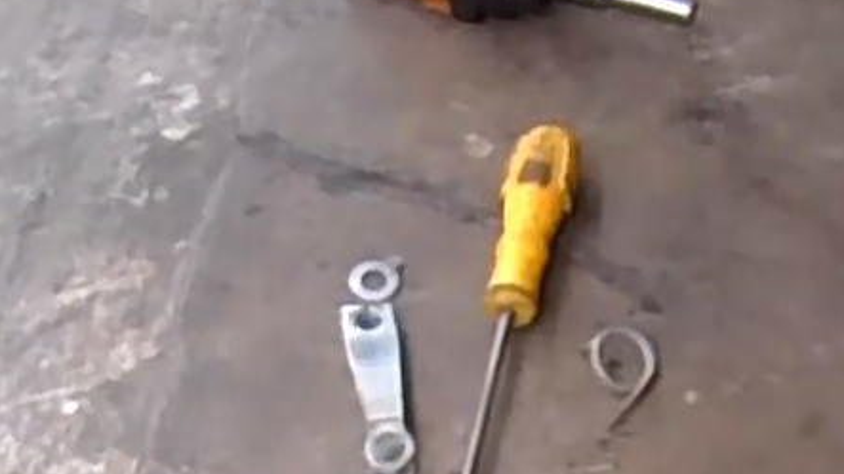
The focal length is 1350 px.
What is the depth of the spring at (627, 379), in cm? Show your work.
Opposite edges: (601, 329), (625, 420)
Physical size ≈ 4.0 cm
Size in pixels = √((625 - 601)² + (420 - 329)²) = 94 px
Distance from the camera = focal length · physical size / size in pixels = 1350 · 4.0 / 94 = 57.4 cm
